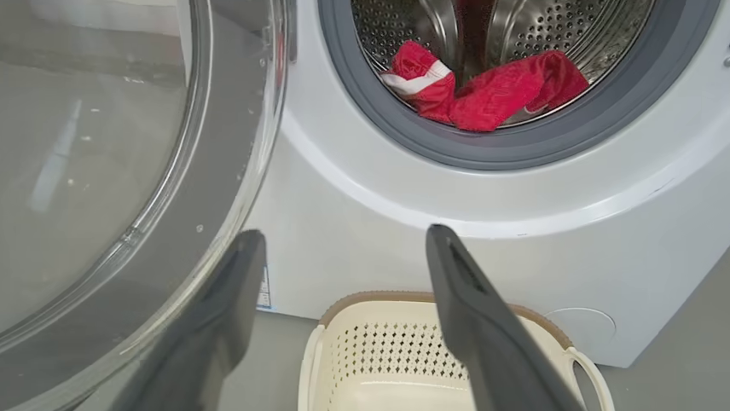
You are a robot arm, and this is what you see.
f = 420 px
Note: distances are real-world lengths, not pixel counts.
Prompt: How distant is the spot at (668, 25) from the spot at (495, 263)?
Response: Looks like 28.7 cm.

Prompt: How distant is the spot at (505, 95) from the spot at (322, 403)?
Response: Looks like 39.4 cm.

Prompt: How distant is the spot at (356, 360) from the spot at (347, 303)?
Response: Looks like 10.0 cm.

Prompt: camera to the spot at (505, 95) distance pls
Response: 44.9 cm or so.

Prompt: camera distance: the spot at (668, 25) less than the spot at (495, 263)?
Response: Yep.

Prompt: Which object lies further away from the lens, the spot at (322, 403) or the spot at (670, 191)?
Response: Looks like the spot at (322, 403).

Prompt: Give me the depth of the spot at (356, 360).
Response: About 54.6 cm from the camera.

